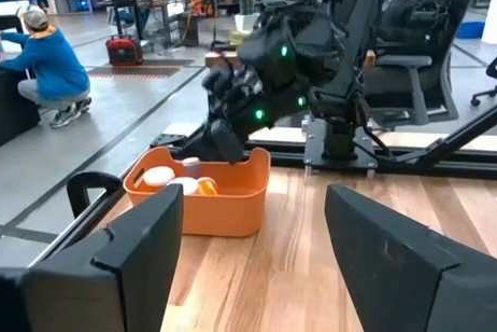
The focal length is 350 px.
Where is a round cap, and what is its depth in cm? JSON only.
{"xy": [158, 176], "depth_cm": 51.4}
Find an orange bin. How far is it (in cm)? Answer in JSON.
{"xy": [223, 215], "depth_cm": 45.7}
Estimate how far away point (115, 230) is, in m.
0.07
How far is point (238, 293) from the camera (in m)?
0.40
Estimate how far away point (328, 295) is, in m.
0.39
